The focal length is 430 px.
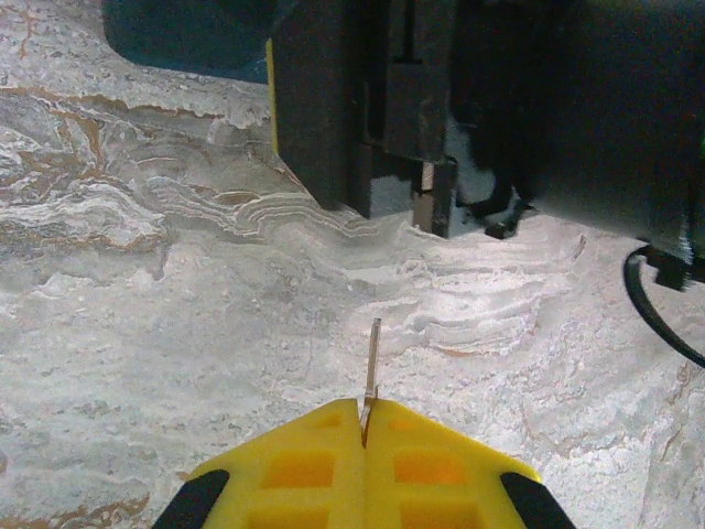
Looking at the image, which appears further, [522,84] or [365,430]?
[522,84]

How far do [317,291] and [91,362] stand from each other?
0.260 feet

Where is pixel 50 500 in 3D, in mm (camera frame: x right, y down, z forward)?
(-81, 62, 112)

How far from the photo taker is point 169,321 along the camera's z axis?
140 mm

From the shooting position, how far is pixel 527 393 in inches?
8.37

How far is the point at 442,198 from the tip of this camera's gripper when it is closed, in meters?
0.05

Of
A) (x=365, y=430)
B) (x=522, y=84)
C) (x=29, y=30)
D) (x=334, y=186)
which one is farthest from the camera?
(x=29, y=30)

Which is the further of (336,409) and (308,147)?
(308,147)

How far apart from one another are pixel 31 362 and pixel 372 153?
110mm

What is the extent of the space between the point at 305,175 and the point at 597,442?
0.21 metres

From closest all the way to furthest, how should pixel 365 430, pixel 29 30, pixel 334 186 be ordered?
pixel 365 430 < pixel 334 186 < pixel 29 30

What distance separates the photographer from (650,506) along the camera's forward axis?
9.22 inches

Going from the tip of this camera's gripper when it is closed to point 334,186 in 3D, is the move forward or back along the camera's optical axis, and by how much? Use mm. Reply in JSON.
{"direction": "forward", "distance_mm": 28}

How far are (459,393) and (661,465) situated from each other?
6.19 inches

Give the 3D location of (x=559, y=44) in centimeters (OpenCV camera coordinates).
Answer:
(4.3, -4.7, 9.1)

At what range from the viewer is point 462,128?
9.2cm

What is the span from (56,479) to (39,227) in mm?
72

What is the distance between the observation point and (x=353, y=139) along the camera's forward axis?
11.5 centimetres

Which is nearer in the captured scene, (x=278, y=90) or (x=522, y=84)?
(x=522, y=84)

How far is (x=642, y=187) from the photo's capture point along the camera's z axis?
0.08m

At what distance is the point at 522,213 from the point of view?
116mm

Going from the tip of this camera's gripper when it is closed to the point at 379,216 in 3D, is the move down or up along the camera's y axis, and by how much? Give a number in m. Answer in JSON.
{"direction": "up", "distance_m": 0.048}

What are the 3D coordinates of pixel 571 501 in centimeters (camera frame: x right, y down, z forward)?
(10.3, 11.4, 20.6)

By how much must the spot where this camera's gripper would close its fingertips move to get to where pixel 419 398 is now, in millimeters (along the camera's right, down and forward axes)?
(24, 21, 87)

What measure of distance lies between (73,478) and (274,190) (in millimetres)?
115

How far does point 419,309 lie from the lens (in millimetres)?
195

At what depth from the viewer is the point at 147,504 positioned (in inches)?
4.82
